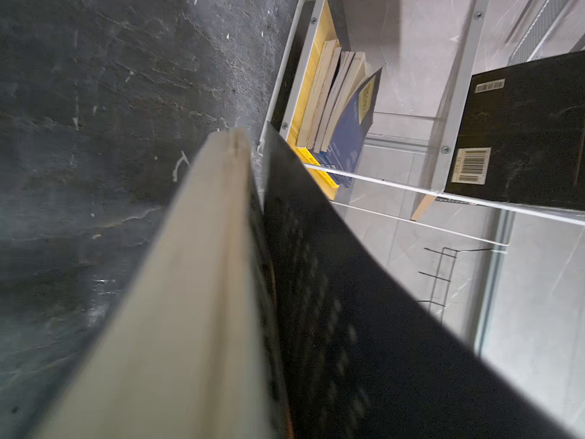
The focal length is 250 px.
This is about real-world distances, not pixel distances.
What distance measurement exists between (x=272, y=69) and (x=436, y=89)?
0.52 metres

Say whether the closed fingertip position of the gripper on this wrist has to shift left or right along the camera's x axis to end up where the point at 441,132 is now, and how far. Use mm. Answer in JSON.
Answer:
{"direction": "right", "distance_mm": 158}

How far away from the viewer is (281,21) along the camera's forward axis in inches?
11.19

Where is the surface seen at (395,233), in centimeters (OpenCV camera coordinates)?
(37.8, 4.4, 90.6)

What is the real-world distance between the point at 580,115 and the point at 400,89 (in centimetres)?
49.2

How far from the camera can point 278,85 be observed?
12.07 inches

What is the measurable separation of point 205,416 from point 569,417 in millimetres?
1080

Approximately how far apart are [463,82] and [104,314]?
0.36 m

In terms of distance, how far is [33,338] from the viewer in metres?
0.15

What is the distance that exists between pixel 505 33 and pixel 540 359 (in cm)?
80.8

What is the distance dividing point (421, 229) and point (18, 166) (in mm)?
961

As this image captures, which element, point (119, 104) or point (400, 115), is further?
point (400, 115)

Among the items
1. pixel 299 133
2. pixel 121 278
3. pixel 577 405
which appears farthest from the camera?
pixel 577 405

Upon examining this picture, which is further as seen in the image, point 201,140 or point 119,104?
point 201,140

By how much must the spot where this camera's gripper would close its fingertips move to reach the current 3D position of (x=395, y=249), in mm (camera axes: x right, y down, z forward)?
(375, 53, 801)

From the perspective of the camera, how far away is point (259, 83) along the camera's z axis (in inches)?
10.95

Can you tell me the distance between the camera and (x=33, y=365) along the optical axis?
153 millimetres

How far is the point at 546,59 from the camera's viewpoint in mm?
244

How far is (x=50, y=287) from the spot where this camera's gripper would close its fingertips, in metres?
0.16

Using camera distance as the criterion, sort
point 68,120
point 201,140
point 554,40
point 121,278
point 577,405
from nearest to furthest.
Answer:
point 68,120 → point 121,278 → point 201,140 → point 554,40 → point 577,405

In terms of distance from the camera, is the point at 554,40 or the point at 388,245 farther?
the point at 388,245

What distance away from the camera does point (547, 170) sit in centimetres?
22.8

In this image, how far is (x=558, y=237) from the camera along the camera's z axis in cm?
73.7

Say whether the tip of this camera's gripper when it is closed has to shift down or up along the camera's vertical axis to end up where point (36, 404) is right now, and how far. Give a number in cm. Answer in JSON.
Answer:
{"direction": "down", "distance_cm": 6.3}

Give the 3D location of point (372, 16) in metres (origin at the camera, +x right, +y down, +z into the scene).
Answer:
(0.156, -0.373, 0.467)

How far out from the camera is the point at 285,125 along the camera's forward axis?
0.964 feet

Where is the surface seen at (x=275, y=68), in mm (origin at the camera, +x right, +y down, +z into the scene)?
(-21, -176, 298)
